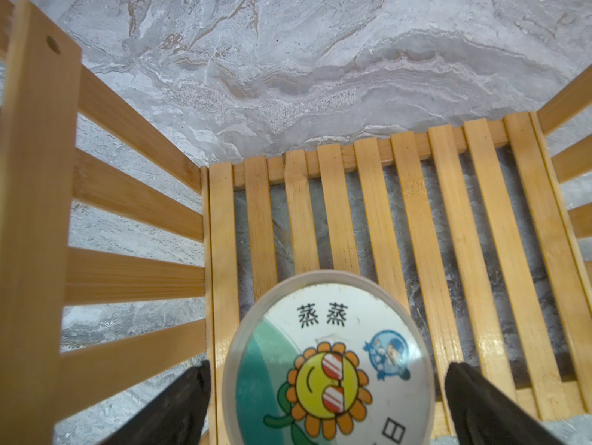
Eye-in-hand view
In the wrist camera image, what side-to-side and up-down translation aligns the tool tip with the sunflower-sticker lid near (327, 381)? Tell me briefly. Approximately 0.0 centimeters to the left and 0.4 centimeters down.
